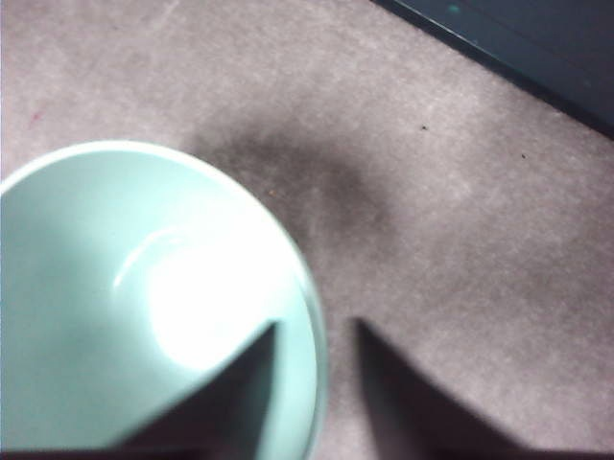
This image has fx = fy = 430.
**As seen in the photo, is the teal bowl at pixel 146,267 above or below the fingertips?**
In the photo, the teal bowl at pixel 146,267 is above the fingertips.

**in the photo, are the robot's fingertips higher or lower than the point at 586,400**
In the photo, the robot's fingertips appear higher than the point at 586,400.

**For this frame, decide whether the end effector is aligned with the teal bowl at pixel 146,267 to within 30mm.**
No

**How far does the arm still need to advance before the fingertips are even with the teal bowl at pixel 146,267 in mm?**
Looks like 47mm.

